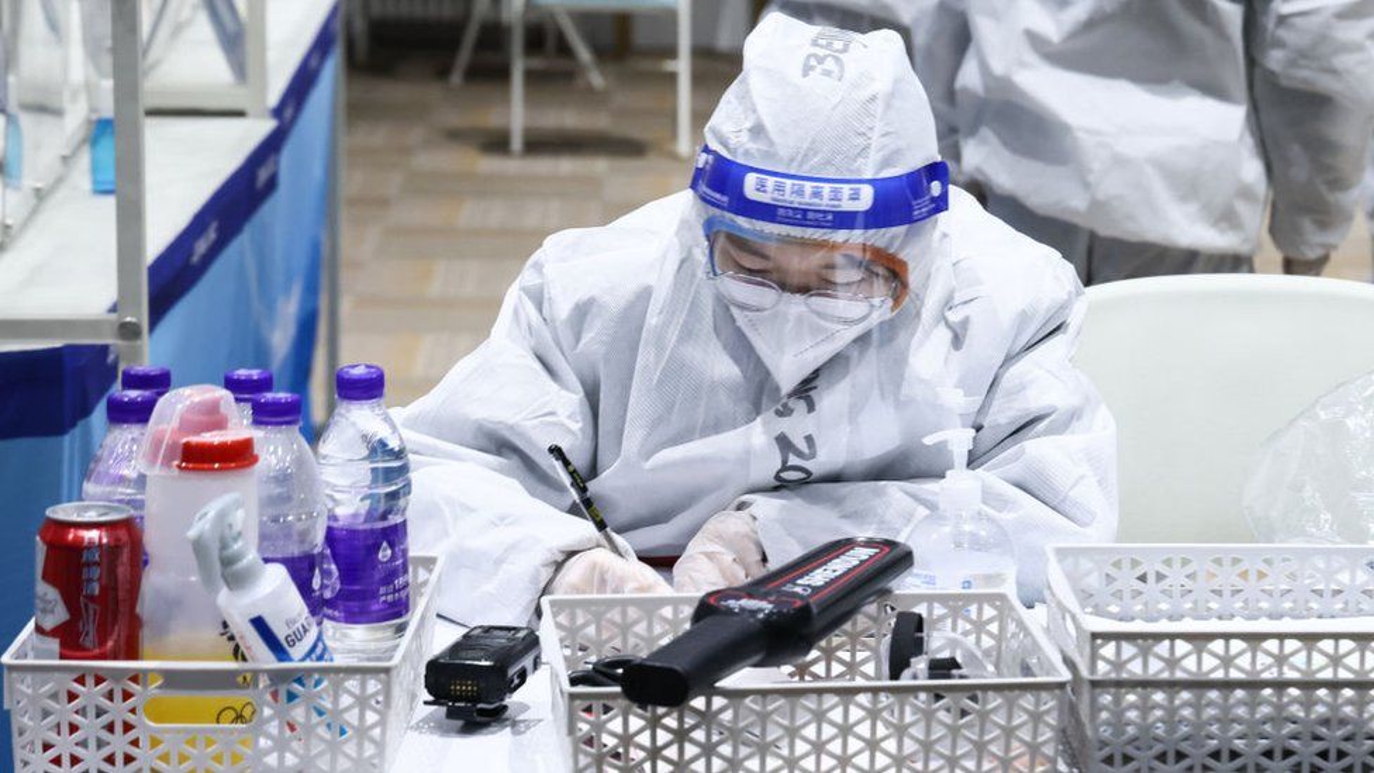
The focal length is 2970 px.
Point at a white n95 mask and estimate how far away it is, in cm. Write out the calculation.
Location: (800, 337)
Edge pixels: (749, 341), (890, 316)
Size in the image = √((890 - 749)² + (341 - 316)²) = 143 px
Real size ≈ 11.3 cm
Distance = focal length · real size / size in the image = 2970 · 11.3 / 143 = 234.7 cm
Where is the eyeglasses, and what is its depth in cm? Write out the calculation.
Location: (798, 273)
Edge pixels: (710, 255), (898, 293)
Size in the image = √((898 - 710)² + (293 - 255)²) = 192 px
Real size ≈ 15.0 cm
Distance = focal length · real size / size in the image = 2970 · 15.0 / 192 = 232.0 cm
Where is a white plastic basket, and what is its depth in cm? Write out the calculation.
Location: (815, 694)
Edge pixels: (553, 690), (1060, 699)
Size in the image = √((1060 - 553)² + (699 - 690)²) = 507 px
Real size ≈ 32.6 cm
Distance = focal length · real size / size in the image = 2970 · 32.6 / 507 = 191.0 cm
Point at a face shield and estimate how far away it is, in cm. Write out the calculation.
Location: (812, 254)
Edge pixels: (706, 271), (928, 234)
Size in the image = √((928 - 706)² + (271 - 234)²) = 225 px
Real size ≈ 17.5 cm
Distance = focal length · real size / size in the image = 2970 · 17.5 / 225 = 231.0 cm
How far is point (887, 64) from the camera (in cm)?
233.0
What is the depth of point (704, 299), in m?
2.39
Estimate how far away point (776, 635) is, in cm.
192.0
